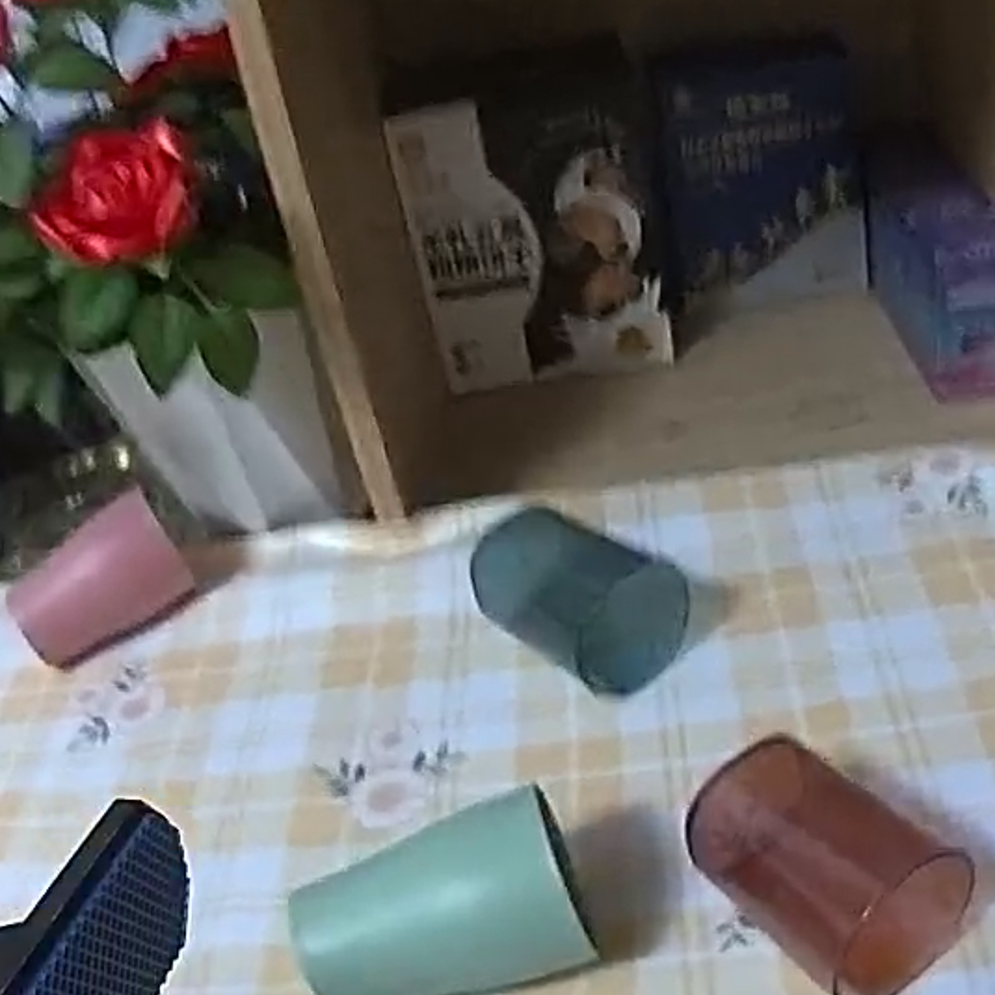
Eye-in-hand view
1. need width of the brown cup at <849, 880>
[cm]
roughly 6.1 cm
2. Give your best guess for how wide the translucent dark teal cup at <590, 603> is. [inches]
roughly 2.6 in
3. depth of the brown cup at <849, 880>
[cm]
roughly 36.2 cm
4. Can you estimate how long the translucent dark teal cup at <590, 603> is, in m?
roughly 0.110 m
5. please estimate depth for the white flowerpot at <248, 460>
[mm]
roughly 656 mm
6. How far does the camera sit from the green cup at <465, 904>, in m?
roughly 0.390 m
